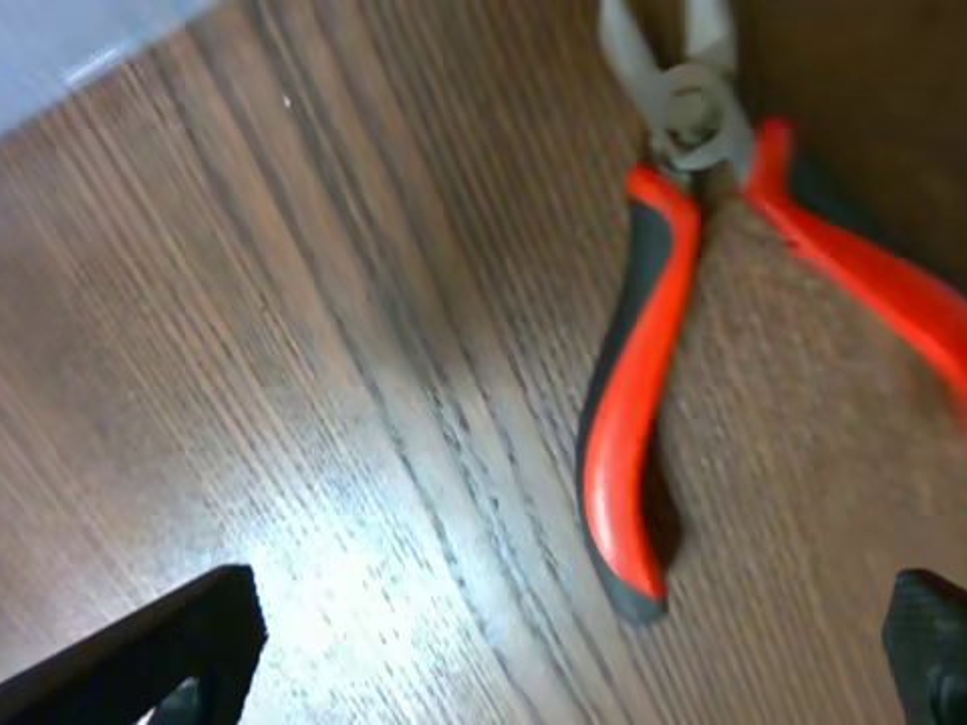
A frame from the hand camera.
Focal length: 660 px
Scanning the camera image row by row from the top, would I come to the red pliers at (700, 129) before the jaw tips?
yes

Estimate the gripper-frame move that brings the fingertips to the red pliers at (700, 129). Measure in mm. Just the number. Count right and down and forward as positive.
21, -62, 35

